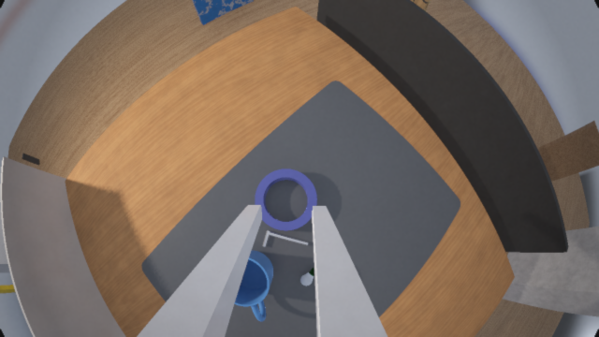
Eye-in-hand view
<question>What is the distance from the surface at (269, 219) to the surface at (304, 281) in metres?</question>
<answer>0.122</answer>
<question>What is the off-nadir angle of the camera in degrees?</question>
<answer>14</answer>
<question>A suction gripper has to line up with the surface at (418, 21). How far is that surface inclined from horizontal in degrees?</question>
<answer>90</answer>
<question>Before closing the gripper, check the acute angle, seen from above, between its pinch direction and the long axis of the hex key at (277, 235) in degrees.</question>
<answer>15</answer>
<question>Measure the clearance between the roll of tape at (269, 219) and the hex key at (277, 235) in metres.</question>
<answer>0.008</answer>
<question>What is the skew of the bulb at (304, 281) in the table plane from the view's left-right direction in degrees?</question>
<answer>53</answer>
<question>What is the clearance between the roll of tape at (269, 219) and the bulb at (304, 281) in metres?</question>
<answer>0.075</answer>
